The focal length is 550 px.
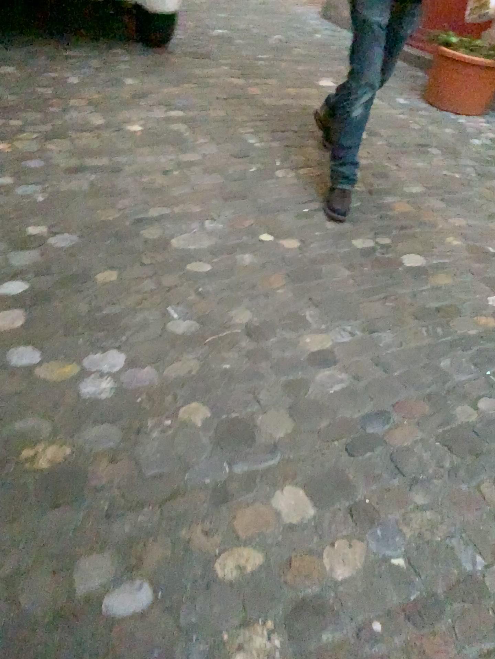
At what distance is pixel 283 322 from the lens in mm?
1758

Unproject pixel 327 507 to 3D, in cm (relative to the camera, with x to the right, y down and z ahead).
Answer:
(19, 43, 126)

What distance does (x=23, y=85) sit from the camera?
120 inches

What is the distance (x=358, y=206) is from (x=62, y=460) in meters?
1.74

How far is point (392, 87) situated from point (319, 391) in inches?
122

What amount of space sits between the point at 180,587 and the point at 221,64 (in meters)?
3.65

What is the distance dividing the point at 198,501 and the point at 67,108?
2396 millimetres

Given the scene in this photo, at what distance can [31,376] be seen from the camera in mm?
1443

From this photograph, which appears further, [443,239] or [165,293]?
[443,239]

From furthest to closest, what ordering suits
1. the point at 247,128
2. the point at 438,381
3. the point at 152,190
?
the point at 247,128 → the point at 152,190 → the point at 438,381

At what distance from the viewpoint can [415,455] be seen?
1.41 meters

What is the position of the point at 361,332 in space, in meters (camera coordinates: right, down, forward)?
(0.37, 0.03, 1.77)

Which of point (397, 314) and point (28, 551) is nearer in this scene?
point (28, 551)

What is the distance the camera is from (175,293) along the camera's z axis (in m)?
1.78

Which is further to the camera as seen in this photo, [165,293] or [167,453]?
[165,293]

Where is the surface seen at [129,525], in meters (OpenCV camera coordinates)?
(-0.25, 0.43, 1.16)

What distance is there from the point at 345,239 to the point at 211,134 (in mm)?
1090

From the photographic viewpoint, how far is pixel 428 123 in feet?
11.4

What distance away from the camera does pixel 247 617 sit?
1.05m

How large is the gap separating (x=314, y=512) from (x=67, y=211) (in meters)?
1.46

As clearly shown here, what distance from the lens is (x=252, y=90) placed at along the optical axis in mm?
3516

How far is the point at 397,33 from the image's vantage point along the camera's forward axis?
2.22 m

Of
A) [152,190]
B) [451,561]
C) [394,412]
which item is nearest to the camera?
[451,561]
